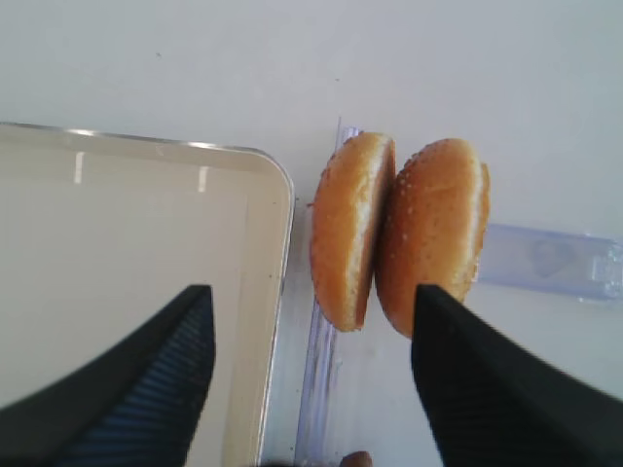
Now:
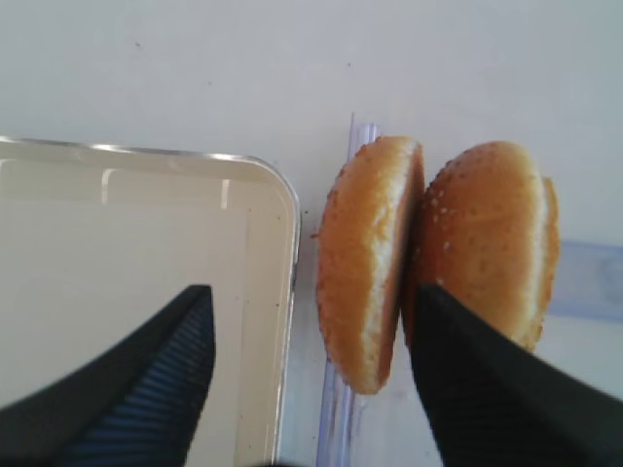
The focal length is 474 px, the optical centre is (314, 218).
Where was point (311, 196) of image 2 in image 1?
[302, 185]
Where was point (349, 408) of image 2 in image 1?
[328, 364]
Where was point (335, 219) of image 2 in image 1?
[327, 188]
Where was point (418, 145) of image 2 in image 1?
[391, 140]
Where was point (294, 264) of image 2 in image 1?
[287, 240]
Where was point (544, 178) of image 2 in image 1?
[482, 163]
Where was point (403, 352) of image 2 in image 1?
[375, 317]
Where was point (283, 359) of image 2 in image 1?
[274, 321]
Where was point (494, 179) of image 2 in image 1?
[445, 162]
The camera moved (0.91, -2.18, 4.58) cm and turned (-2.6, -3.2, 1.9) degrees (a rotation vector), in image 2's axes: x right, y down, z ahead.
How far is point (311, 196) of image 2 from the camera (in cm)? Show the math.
Match in image 1: (302, 185)
Lens distortion: small
Corrected for the turn = (302, 185) rotated by (2.6, 3.2, -1.9) degrees = (327, 163)
Parallax in y = 163 - 196 = -33 px
Pixels from centre = 163 - 218 = -55 px
Depth = (focal length * move down - pixels from centre * move ahead) / parallax = (474 * (-2.18) - (-55) * 4.58) / (-33) = (-1033.32 - (-251.9)) / (-33) = -781.42 / (-33) = 23.7 cm
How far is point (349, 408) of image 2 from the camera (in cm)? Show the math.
Match in image 1: (328, 364)
Lens distortion: small
Corrected for the turn = (328, 364) rotated by (2.6, 3.2, -1.9) degrees = (359, 340)
Parallax in y = 340 - 408 = -68 px
Pixels from centre = 340 - 218 = 122 px
Depth = (focal length * move down - pixels from centre * move ahead) / parallax = (474 * (-2.18) - 122 * 4.58) / (-68) = (-1033.32 - 558.76) / (-68) = -1592.08 / (-68) = 23.4 cm
